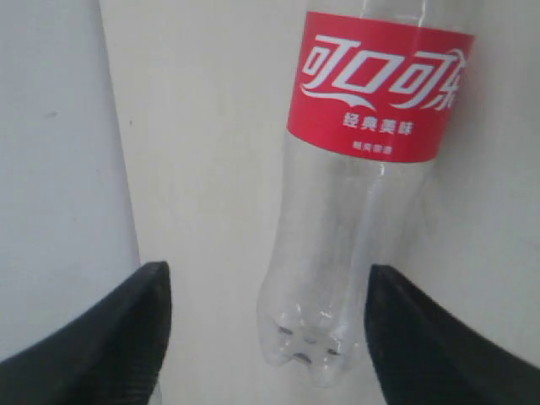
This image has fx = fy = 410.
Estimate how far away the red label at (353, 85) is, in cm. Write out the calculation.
True span ≈ 5.6 cm
Edge pixels: (296, 76), (452, 102)
Span in the image = √((452 − 296)² + (102 − 76)²) = 158 px
Depth = focal length × true span / span in the image = 410 × 5.6 / 158 = 14.5 cm
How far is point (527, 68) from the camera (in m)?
0.164
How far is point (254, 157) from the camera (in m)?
0.242
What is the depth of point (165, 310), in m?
0.112
